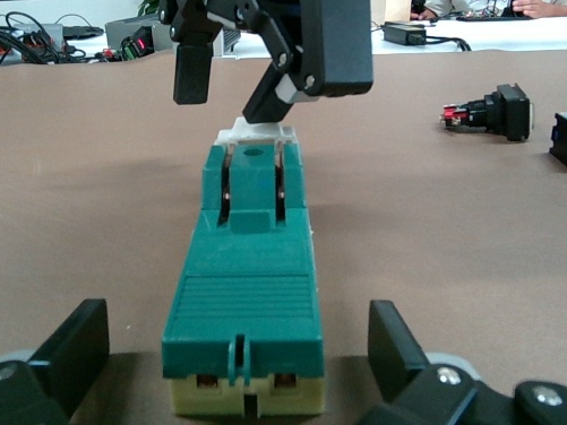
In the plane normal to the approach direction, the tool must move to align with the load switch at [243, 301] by 4 mm right and 24 mm up.
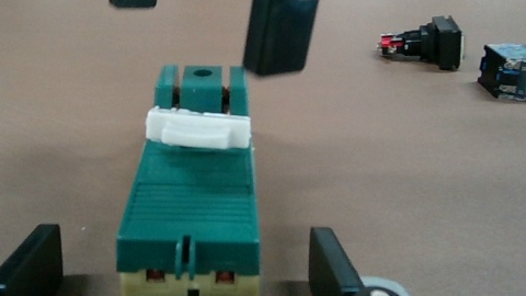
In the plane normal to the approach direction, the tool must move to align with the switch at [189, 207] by 2 mm right and 27 mm up.
